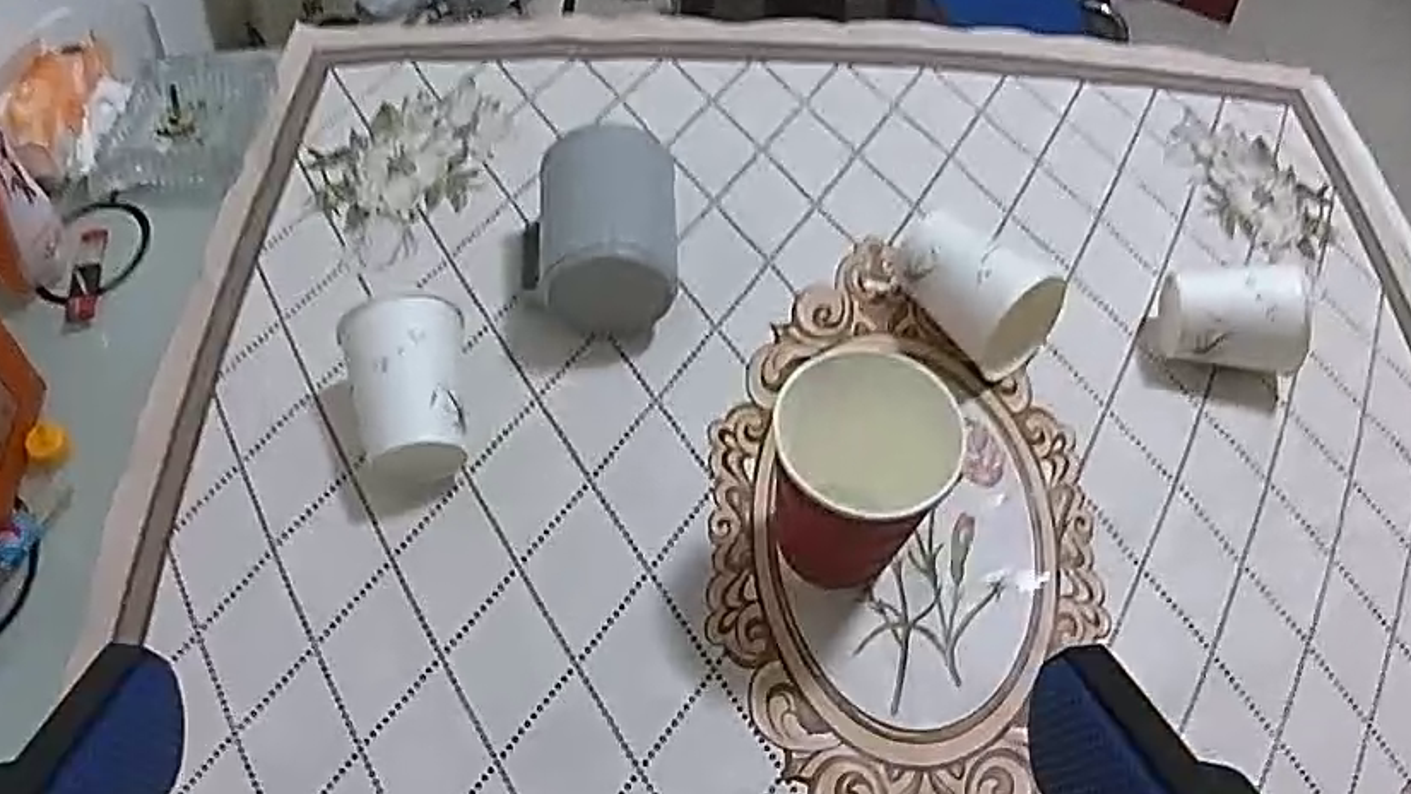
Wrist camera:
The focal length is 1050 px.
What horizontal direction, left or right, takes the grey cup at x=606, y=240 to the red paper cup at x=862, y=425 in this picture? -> right
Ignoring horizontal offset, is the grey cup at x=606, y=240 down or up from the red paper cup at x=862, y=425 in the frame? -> up
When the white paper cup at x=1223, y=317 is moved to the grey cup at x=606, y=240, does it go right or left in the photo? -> left
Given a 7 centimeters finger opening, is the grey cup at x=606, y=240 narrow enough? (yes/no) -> no
